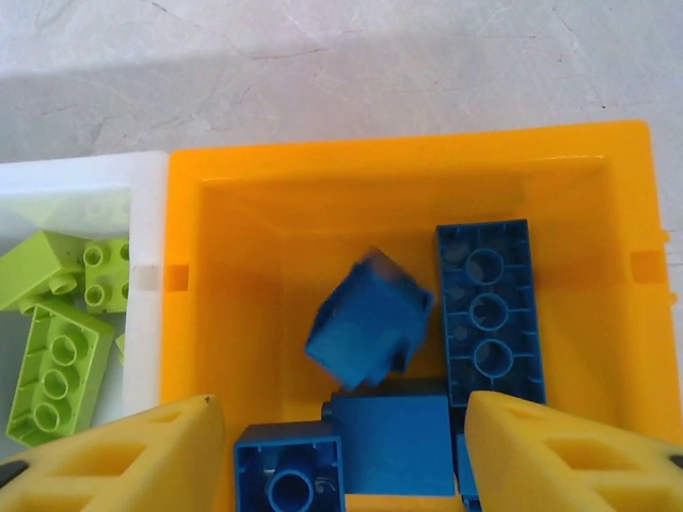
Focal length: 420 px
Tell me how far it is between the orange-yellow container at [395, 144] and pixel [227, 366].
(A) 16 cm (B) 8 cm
B
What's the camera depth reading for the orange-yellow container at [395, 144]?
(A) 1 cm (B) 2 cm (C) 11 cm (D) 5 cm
C
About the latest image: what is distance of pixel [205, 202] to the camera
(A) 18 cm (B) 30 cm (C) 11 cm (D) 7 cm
C
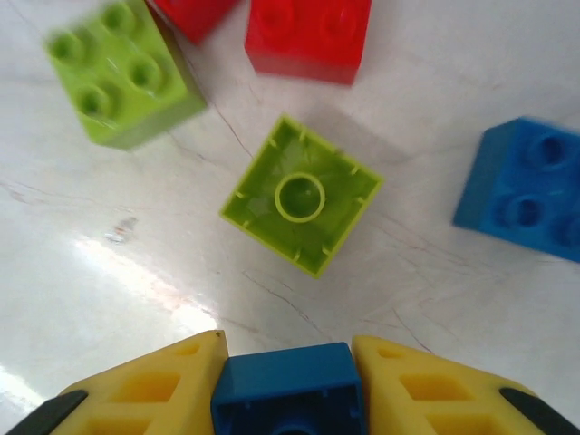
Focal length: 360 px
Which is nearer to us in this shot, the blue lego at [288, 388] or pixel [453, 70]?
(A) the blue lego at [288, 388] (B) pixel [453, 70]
A
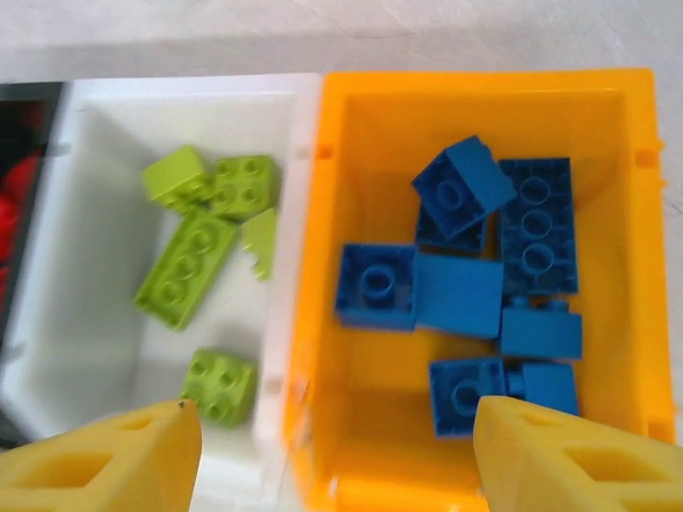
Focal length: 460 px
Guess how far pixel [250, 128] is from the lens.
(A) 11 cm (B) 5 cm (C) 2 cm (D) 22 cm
D
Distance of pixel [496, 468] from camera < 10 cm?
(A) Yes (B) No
A
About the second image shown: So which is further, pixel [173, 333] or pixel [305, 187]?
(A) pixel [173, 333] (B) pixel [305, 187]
A
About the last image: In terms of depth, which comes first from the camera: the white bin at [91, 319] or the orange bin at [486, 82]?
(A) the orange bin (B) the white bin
A
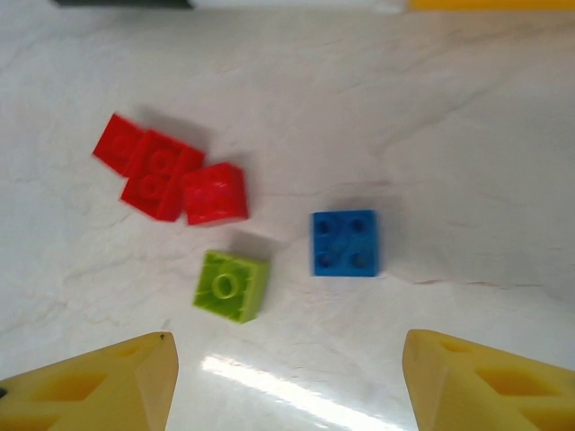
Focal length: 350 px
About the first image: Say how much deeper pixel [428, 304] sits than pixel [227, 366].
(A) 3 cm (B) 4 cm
A
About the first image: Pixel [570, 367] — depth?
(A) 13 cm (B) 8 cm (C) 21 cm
A
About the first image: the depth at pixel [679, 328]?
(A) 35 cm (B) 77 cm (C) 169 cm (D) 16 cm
D
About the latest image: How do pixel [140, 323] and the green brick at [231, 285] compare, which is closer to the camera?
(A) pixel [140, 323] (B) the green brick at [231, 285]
B
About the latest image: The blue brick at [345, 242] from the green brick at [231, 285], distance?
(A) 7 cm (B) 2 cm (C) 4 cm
A
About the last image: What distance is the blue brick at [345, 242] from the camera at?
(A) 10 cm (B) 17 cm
B
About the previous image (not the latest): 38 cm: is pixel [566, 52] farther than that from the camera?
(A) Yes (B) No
B
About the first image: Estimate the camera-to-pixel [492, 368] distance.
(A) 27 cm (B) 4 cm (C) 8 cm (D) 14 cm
D
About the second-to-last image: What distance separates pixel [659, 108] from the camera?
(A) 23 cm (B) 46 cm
A
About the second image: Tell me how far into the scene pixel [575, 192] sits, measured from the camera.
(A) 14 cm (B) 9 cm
B
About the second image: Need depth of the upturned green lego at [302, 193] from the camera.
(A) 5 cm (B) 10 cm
B
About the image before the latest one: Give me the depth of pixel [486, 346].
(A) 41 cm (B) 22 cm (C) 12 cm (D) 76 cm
B
